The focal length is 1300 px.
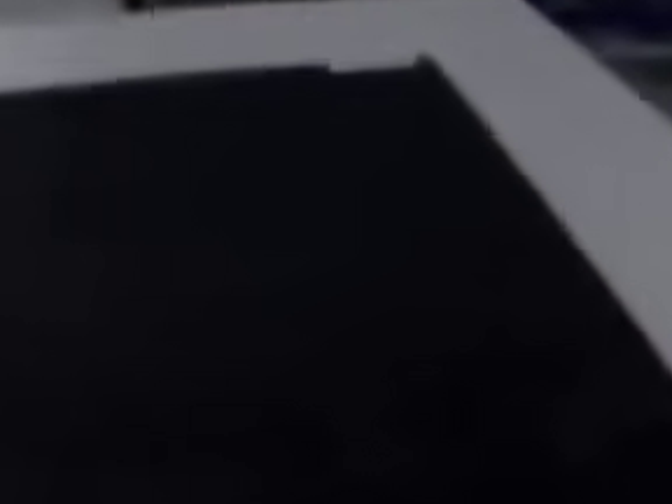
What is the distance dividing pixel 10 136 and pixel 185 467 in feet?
1.335

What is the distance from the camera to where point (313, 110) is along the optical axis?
83.5 cm

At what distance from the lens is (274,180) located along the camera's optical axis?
0.724 m

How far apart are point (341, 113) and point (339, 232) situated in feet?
0.624

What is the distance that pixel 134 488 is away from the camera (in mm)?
454

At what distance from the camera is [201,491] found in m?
0.453

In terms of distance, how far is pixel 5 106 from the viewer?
87.0cm

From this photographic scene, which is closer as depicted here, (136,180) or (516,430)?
(516,430)

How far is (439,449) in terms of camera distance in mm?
476

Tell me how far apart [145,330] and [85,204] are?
159 millimetres

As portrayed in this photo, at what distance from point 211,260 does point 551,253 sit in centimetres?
16.9

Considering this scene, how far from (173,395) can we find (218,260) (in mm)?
129

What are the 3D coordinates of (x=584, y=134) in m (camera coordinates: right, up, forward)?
(0.158, 0.076, 0.803)

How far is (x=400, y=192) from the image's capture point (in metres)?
0.707

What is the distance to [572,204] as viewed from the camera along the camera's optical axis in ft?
2.300

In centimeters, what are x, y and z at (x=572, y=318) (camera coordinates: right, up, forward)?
(10.6, -2.9, 56.9)

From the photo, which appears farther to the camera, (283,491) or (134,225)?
(134,225)

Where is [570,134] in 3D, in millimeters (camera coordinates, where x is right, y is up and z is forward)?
(149, 76, 804)

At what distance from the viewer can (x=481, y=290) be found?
23.50 inches
